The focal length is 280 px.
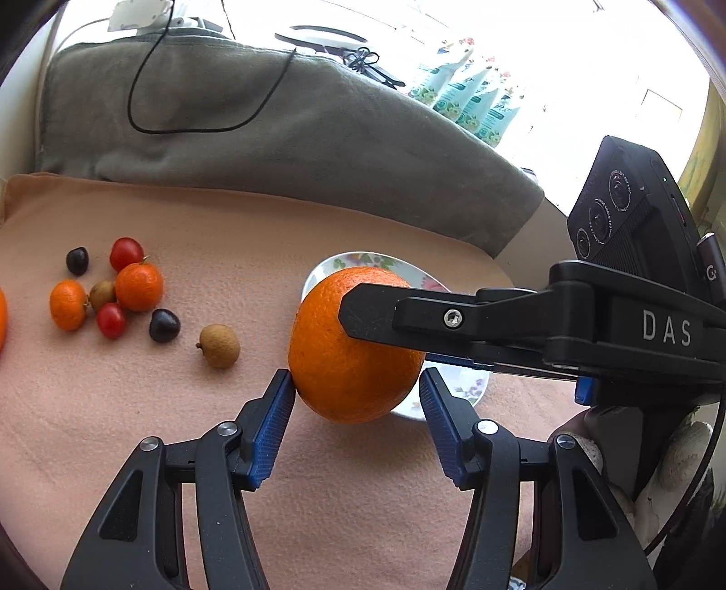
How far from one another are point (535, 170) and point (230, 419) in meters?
1.84

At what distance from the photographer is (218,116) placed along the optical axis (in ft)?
0.73

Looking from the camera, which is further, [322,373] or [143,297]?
[143,297]

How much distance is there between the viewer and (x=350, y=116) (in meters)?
0.26

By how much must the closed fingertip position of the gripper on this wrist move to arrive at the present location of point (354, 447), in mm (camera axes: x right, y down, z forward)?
(-2, 62, 38)

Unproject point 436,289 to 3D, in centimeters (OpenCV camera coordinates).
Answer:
(8.6, -1.4, 29.7)

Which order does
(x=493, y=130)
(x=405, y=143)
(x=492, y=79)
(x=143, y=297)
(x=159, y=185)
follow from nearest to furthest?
(x=143, y=297)
(x=159, y=185)
(x=405, y=143)
(x=492, y=79)
(x=493, y=130)

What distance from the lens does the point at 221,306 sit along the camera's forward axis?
0.677 ft

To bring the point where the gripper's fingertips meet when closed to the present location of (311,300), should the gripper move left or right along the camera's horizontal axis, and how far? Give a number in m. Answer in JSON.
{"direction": "left", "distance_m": 0.018}

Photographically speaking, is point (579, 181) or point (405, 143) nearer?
point (405, 143)

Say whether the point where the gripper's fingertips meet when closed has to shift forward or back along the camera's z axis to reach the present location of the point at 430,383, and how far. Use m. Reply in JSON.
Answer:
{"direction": "back", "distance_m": 0.024}

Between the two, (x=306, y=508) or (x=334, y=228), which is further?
(x=334, y=228)

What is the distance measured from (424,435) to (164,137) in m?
0.39

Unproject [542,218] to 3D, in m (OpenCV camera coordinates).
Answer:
(0.408, -0.183, 0.499)

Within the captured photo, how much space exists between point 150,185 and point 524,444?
39.3 cm

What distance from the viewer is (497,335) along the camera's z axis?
0.215 ft

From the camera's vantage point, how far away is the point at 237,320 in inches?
8.06

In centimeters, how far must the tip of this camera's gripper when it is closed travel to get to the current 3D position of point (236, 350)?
9.1

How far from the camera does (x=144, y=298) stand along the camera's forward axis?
15.8 cm

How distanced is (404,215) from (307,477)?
37.1 centimetres

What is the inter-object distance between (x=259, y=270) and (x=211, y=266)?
46 mm

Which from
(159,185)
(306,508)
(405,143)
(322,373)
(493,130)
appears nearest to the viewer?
(322,373)

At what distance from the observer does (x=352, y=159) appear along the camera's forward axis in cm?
30.5

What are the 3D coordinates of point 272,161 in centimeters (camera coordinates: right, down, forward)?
(-9.4, -15.5, 27.2)

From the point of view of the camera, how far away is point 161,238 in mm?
222

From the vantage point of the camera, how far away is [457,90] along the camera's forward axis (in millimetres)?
420

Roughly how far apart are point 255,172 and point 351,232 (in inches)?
5.63
